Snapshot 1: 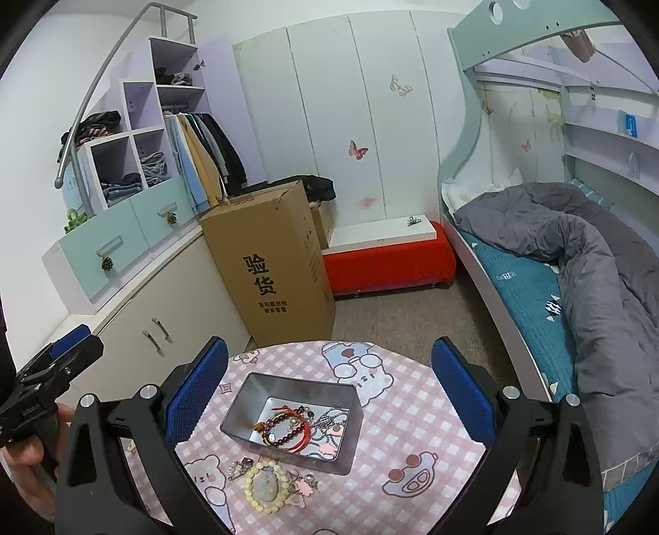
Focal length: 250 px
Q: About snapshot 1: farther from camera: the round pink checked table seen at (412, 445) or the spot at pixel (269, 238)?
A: the spot at pixel (269, 238)
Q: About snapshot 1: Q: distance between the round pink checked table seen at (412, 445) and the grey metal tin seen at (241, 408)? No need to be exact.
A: ~211 mm
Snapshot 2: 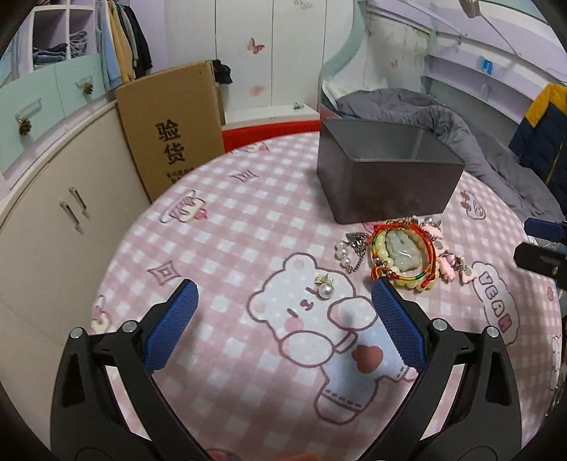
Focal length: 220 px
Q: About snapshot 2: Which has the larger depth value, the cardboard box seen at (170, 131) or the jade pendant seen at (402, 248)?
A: the cardboard box
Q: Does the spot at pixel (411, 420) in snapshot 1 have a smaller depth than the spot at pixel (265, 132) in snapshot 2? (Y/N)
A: Y
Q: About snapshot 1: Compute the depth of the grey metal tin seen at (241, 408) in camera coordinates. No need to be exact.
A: ~270 mm
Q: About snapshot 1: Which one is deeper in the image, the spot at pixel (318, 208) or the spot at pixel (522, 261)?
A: the spot at pixel (318, 208)
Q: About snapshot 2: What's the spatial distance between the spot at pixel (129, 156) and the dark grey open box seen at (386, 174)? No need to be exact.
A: ~1075 mm
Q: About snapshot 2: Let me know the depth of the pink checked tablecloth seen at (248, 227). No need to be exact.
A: ~194 mm
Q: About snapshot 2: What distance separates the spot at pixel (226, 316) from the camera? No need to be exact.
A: ~134 mm
